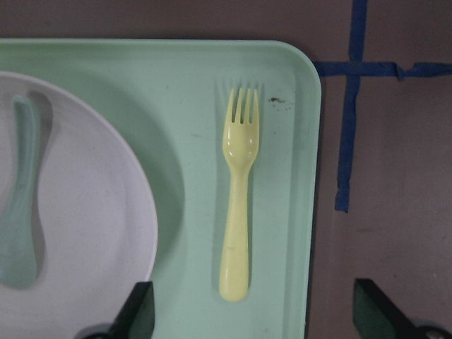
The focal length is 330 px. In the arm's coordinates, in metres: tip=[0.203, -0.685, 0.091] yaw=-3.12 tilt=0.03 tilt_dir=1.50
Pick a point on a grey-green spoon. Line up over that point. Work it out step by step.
Grey-green spoon: pixel (18, 258)
Where the gripper would land: (244, 235)
Error right in the picture ≈ -0.169 m
Error up in the picture ≈ -0.015 m
Picture right, in the arm's axes = (cos(yaw), sin(yaw)) = (cos(-3.12), sin(-3.12)) = (-1.000, -0.022)
Picture up, in the arm's axes = (-sin(yaw), cos(yaw)) = (0.022, -1.000)
Move = error right × picture right + error up × picture up = -0.169 × (-1.000, -0.022) + (-0.015) × (0.022, -1.000) = (0.169, 0.019) m
New position = tip + move = (0.203, -0.685) + (0.169, 0.019) = (0.372, -0.666) m
Length of the move = √(0.169² + 0.019²) = 0.170 m
Lined up before the move (within 0.02 m)? 0.170 ≥ 0.02, so no
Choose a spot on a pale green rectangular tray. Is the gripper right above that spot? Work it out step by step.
Pale green rectangular tray: pixel (160, 91)
Where the gripper would land: (244, 235)
Error right in the picture ≈ -0.057 m
Error up in the picture ≈ 0.105 m
Picture right, in the arm's axes = (cos(yaw), sin(yaw)) = (cos(-3.12), sin(-3.12)) = (-1.000, -0.022)
Picture up, in the arm's axes = (-sin(yaw), cos(yaw)) = (0.022, -1.000)
Move = error right × picture right + error up × picture up = -0.057 × (-1.000, -0.022) + 0.105 × (0.022, -1.000) = (0.059, -0.104) m
New position = tip + move = (0.203, -0.685) + (0.059, -0.104) = (0.262, -0.789) m
Length of the move = √(0.059² + (-0.104)²) = 0.120 m
Lined up (within 0.02 m)? 0.120 ≥ 0.02, so no
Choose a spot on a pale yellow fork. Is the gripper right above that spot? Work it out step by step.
Pale yellow fork: pixel (241, 135)
Where the gripper would land: (244, 235)
Error right in the picture ≈ -0.001 m
Error up in the picture ≈ 0.074 m
Picture right, in the arm's axes = (cos(yaw), sin(yaw)) = (cos(-3.12), sin(-3.12)) = (-1.000, -0.022)
Picture up, in the arm's axes = (-sin(yaw), cos(yaw)) = (0.022, -1.000)
Move = error right × picture right + error up × picture up = -0.001 × (-1.000, -0.022) + 0.074 × (0.022, -1.000) = (0.003, -0.074) m
New position = tip + move = (0.203, -0.685) + (0.003, -0.074) = (0.206, -0.759) m
Length of the move = √(0.003² + (-0.074)²) = 0.074 m
Lined up (within 0.02 m)? 0.074 ≥ 0.02, so no
